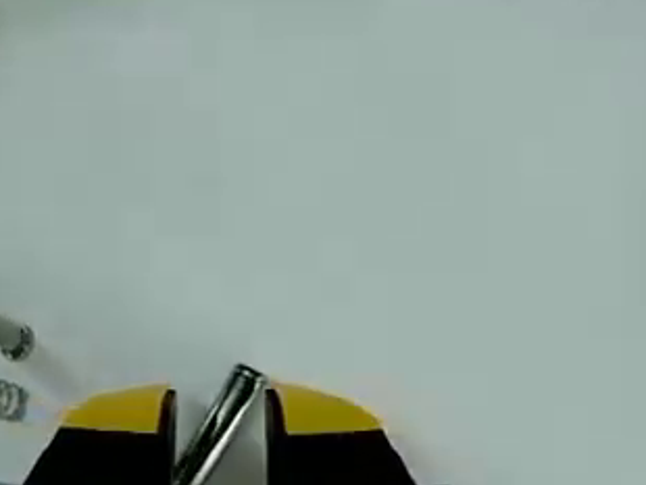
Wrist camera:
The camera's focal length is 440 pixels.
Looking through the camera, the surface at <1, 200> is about 19 cm away.
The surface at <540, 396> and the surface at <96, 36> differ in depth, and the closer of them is the surface at <540, 396>.
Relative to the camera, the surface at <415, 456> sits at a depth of 12 cm.
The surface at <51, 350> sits 15 cm from the camera.
